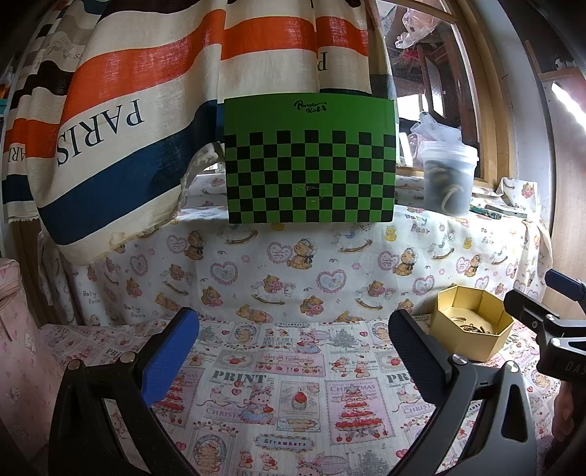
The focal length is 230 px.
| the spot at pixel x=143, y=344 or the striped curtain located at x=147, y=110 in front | the striped curtain located at x=147, y=110 |
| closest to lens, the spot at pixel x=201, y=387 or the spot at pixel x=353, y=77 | the spot at pixel x=201, y=387 |
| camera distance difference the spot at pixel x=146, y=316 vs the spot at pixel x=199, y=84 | 0.10 m |
